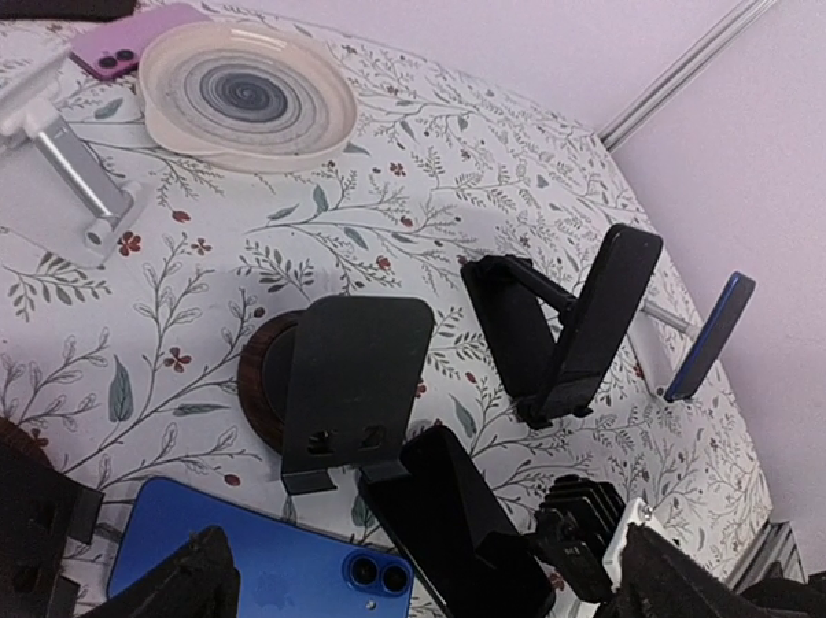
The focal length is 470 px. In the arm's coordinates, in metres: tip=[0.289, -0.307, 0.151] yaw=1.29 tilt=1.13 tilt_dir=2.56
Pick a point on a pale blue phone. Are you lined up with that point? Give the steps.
Pale blue phone: at (319, 596)
Going straight down, the gripper lands at: (270, 570)
Offset right in the picture: about 0.025 m
Offset up in the picture: about -0.010 m
Picture right, in the arm's axes = (cos(yaw), sin(yaw)) = (cos(1.29), sin(1.29)) = (0.277, 0.961)
Picture up, in the arm's axes = (-sin(yaw), cos(yaw)) = (-0.961, 0.277)
Move = offset right * picture right + offset up * picture up = 0.025 * (0.277, 0.961) + (-0.010) * (-0.961, 0.277) = (0.017, 0.021) m
New position = tip + move = (0.289, -0.307) + (0.017, 0.021) = (0.306, -0.286) m
Distance to move = sqrt(0.017^2 + 0.021^2) = 0.027 m
Lined up (within 0.02 m)? 0.027 >= 0.02, so no
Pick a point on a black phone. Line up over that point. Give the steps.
Black phone: at (441, 514)
Going straight down, the gripper lands at: (270, 570)
Offset right in the picture: about 0.093 m
Offset up in the picture: about 0.040 m
Picture right, in the arm's axes = (cos(yaw), sin(yaw)) = (cos(1.29), sin(1.29)) = (0.277, 0.961)
Picture up, in the arm's axes = (-sin(yaw), cos(yaw)) = (-0.961, 0.277)
Move = offset right * picture right + offset up * picture up = 0.093 * (0.277, 0.961) + 0.040 * (-0.961, 0.277) = (-0.013, 0.100) m
New position = tip + move = (0.289, -0.307) + (-0.013, 0.100) = (0.276, -0.207) m
Distance to move = sqrt((-0.013)^2 + 0.100^2) = 0.101 m
Lined up before the move (within 0.02 m)? 0.101 >= 0.02, so no
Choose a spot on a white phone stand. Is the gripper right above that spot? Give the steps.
White phone stand: at (56, 198)
Going straight down, the gripper lands at: (270, 570)
Offset right in the picture: about -0.175 m
Offset up in the picture: about 0.172 m
Picture right, in the arm's axes = (cos(yaw), sin(yaw)) = (cos(1.29), sin(1.29)) = (0.277, 0.961)
Picture up, in the arm's axes = (-sin(yaw), cos(yaw)) = (-0.961, 0.277)
Move = offset right * picture right + offset up * picture up = -0.175 * (0.277, 0.961) + 0.172 * (-0.961, 0.277) = (-0.214, -0.121) m
New position = tip + move = (0.289, -0.307) + (-0.214, -0.121) = (0.075, -0.428) m
Distance to move = sqrt((-0.214)^2 + (-0.121)^2) = 0.246 m
Lined up (within 0.02 m)? 0.246 >= 0.02, so no
